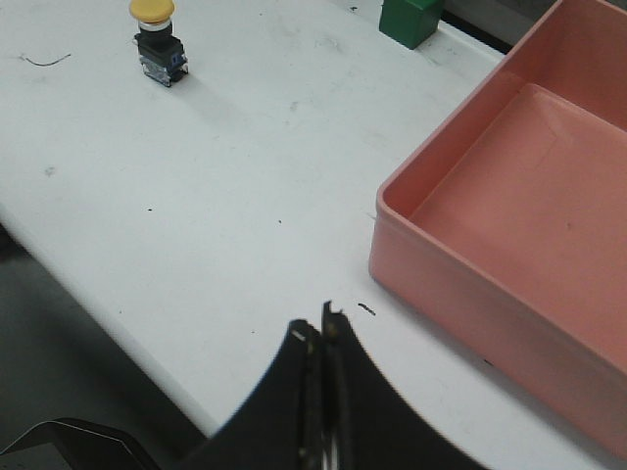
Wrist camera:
Range to point x=625, y=55?
A: 25.1 centimeters
B: 43.3 centimeters
=> B
Camera distance of point x=129, y=50?
A: 11.9 centimeters
B: 24.3 centimeters
C: 49.6 centimeters
D: 101.2 centimeters
=> C
What's the camera depth reading for point x=271, y=205?
A: 15.5 centimeters
B: 25.2 centimeters
C: 66.8 centimeters
D: 41.0 centimeters
=> D
Please verify whether the lens is less than 81 centimeters from point x=189, y=270.
A: No
B: Yes
=> B
Distance from point x=625, y=55 to point x=189, y=270?
A: 25.6 centimeters
B: 69.5 centimeters
C: 42.2 centimeters
D: 114.5 centimeters
=> C
From the camera, how far is point x=205, y=211?
A: 18.7 centimeters
B: 8.7 centimeters
C: 40.1 centimeters
=> C
I'd like the distance from the camera to point x=97, y=274.
A: 24.6 centimeters
B: 36.4 centimeters
=> B
